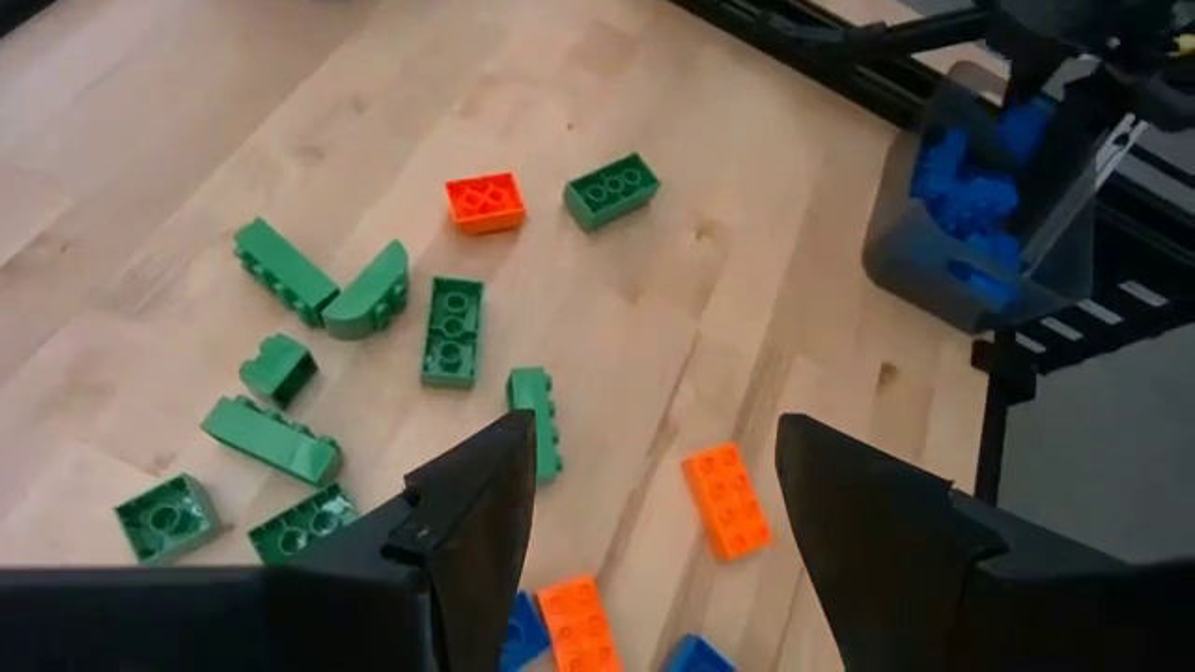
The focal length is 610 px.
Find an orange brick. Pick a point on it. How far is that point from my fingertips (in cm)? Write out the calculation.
Where the fingertips would meet: pixel (658, 448), depth ~ 11.0 cm
Orange brick: pixel (716, 473), depth ~ 37.2 cm
Ahead = object depth - fingertip depth = 37.2 - 11.0 = 26.2 cm
Right of the fingertips ~ 6.0 cm
Down from the fingertips ~ 6.2 cm
Total distance = sqrt(ahead**2 + right**2 + down**2) = sqrt(26.2**2 + 6.0**2 + 6.2**2) = 27.6 cm
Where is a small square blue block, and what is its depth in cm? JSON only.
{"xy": [529, 643], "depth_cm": 31.3}
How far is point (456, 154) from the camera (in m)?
0.439
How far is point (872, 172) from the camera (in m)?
0.544
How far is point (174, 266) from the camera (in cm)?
35.8
